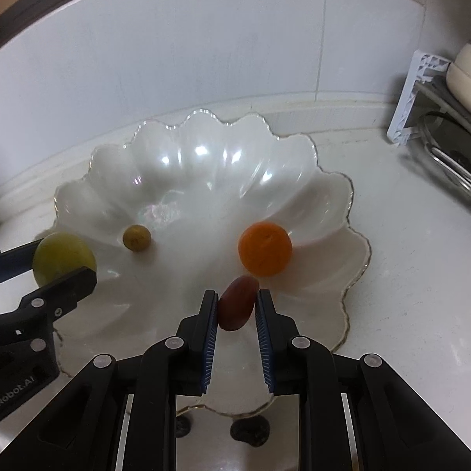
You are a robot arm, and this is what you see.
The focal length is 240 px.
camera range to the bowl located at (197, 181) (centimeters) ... 26
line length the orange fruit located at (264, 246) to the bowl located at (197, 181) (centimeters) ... 12
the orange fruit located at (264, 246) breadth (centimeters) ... 4
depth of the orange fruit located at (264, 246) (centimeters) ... 19
